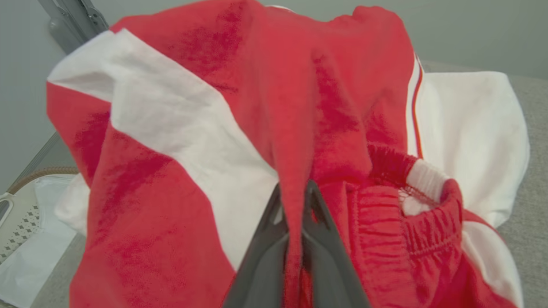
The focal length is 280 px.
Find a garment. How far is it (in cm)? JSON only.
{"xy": [230, 97], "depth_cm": 11.5}
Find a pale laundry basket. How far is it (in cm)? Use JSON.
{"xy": [18, 226], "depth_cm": 46.9}
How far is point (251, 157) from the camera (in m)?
0.115
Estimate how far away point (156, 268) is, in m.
0.119
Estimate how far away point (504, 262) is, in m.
0.103
